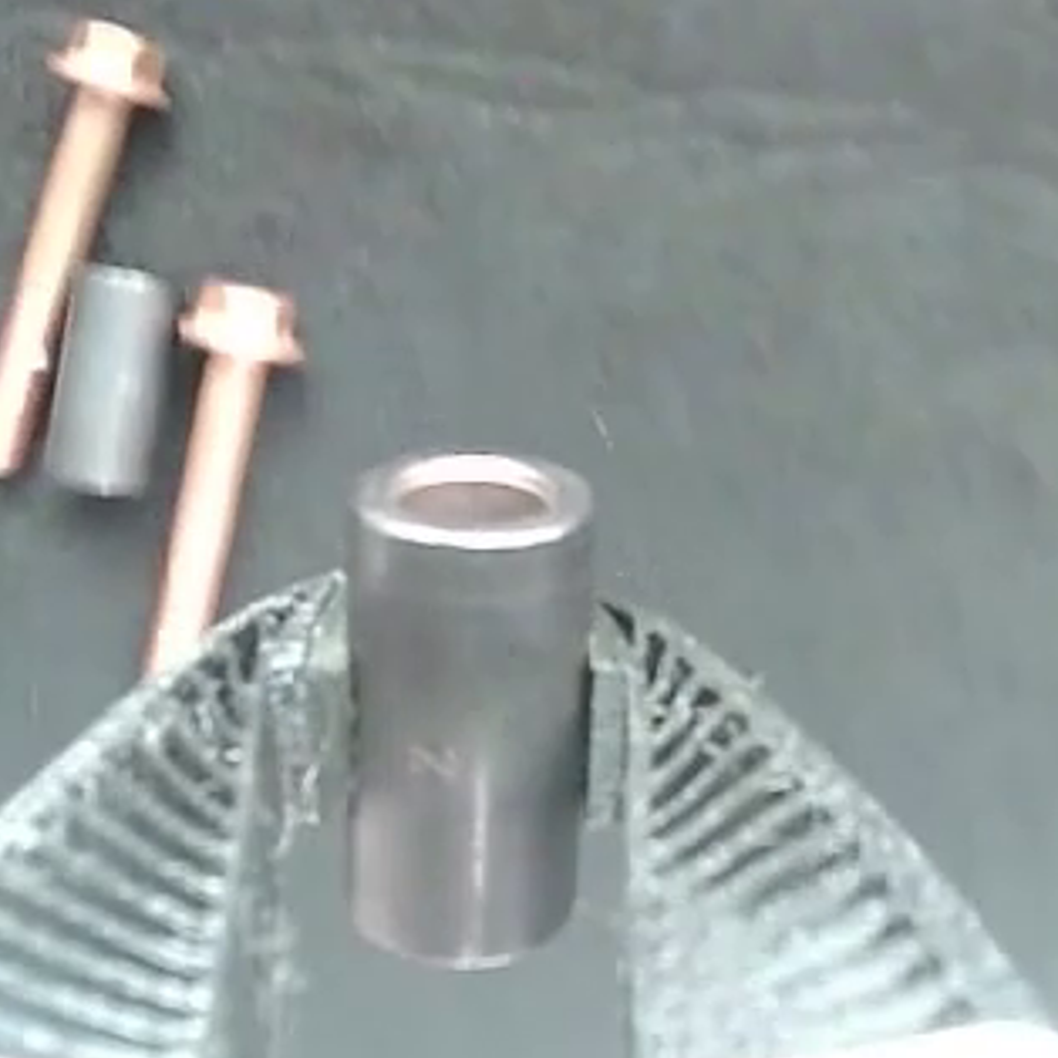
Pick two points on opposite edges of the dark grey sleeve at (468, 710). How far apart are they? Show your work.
True size ≈ 1.8 cm
Edge pixels: (352, 710), (587, 710)
Size in the image = 587 - 352 = 235 px
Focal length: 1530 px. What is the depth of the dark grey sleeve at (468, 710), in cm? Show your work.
Distance = focal length × true size / size in the image = 1530 × 1.8 / 235 = 11.7 cm
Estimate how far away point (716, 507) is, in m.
0.259
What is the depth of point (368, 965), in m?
0.263
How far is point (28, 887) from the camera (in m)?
0.092
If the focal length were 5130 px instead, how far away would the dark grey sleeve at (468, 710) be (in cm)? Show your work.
Distance = focal length × true size / size in the image = 5130 × 1.8 / 235 = 39.3 cm
